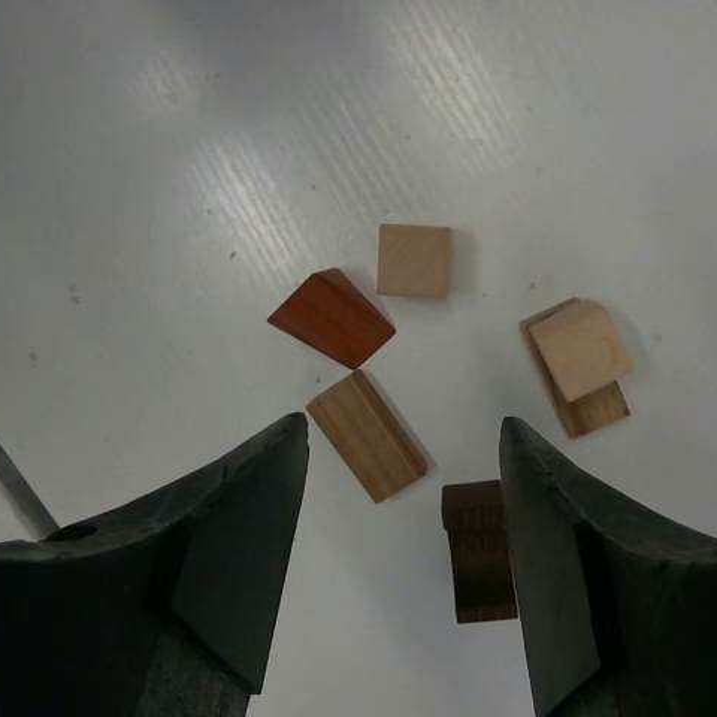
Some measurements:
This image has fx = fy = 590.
If a pointer landed on the tan bar @ [366, 435] when it was meant for the dark brown arch @ [480, 568], which direction would correct it, left or right? Return JSON.
Answer:
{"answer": "right"}
Sweeping a ruler's edge top-to-bottom across the picture, which object does it meet first, the dark brown arch @ [480, 568] or the tan bar @ [366, 435]? Return JSON.
Answer:
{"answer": "the tan bar"}
If the photo were a map with north at the top, would the tan bar @ [366, 435] be south of the tan cube @ [414, 259]? Return JSON.
Answer:
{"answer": "yes"}
From the middle of the image, which direction, right or left, should a sideways sweep go so that it reaches the border having never met the dark brown arch @ [480, 568]? Return JSON.
Answer:
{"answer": "left"}
